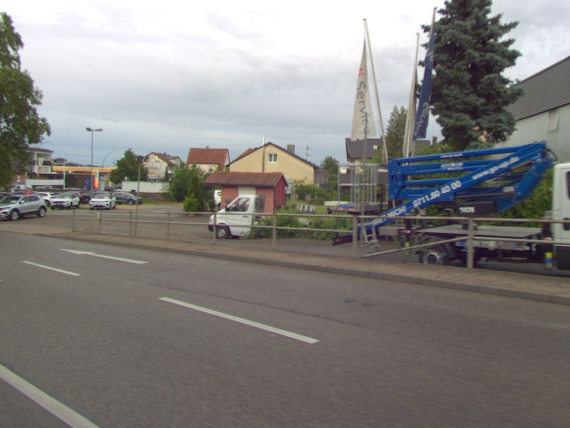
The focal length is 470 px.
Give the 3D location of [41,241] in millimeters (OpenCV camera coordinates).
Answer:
(-8729, 951, 17553)

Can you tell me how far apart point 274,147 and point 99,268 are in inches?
2181

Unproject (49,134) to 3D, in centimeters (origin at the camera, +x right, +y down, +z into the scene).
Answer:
(-1806, -602, 3702)

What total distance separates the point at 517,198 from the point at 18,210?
31531mm

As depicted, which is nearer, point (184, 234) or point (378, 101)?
point (378, 101)

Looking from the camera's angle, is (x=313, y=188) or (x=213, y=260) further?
(x=313, y=188)

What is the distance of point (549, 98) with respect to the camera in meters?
20.3

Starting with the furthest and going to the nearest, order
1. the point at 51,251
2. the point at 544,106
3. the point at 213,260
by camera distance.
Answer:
the point at 544,106, the point at 51,251, the point at 213,260

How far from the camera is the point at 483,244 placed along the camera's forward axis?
9168mm

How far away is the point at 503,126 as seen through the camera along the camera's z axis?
15502 mm

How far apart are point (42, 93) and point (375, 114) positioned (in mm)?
30079

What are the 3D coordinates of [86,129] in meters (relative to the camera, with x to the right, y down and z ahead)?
(-20.40, -8.51, 49.55)

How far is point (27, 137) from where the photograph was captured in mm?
36296

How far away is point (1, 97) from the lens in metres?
36.6

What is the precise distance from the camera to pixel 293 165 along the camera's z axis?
212ft

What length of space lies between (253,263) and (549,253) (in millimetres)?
5850

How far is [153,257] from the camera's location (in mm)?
12145

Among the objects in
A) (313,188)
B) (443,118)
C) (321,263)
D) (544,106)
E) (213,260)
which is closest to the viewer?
(321,263)

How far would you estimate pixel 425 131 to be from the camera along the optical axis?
1592cm

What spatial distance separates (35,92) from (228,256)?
106 ft

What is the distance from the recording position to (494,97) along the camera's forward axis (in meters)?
16.0

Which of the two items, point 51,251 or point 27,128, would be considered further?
point 27,128

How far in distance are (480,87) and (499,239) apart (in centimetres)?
923
